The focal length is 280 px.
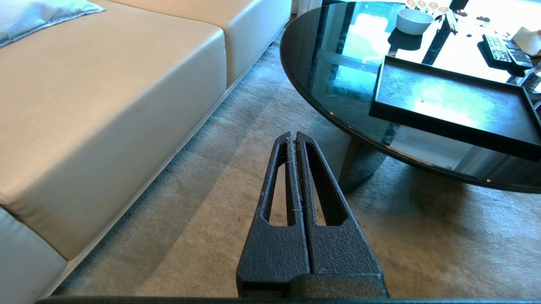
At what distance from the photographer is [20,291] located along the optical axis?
0.553 metres

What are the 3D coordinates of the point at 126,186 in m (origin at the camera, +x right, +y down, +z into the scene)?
(-0.372, 0.074, 0.720)

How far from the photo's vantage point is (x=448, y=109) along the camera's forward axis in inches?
24.90

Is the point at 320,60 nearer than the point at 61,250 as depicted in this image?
No

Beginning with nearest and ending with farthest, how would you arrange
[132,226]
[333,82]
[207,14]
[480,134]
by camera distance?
[480,134] → [333,82] → [132,226] → [207,14]

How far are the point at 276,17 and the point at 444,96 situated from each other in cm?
106.1

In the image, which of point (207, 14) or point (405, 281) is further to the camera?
point (207, 14)

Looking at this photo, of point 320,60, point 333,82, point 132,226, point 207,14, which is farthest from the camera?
point 207,14

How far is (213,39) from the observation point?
0.920m

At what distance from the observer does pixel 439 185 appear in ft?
3.434

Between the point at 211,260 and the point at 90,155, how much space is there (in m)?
0.436

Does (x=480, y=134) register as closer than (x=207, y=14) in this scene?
Yes

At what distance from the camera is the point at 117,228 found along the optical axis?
0.861 metres

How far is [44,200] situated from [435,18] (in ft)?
4.423

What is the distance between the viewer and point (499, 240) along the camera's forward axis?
2.971 feet

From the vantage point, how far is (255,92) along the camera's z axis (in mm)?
1403

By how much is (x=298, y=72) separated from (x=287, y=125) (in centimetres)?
51.7

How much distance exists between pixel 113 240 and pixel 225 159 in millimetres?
465

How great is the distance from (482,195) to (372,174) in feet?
1.344

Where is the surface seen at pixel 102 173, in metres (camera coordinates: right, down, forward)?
(-0.373, 0.035, 0.618)

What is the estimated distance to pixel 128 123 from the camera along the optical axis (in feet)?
2.101

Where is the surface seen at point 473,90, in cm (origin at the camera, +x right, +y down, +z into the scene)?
(51.7, -17.1, 69.4)

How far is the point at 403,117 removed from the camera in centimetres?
61.1
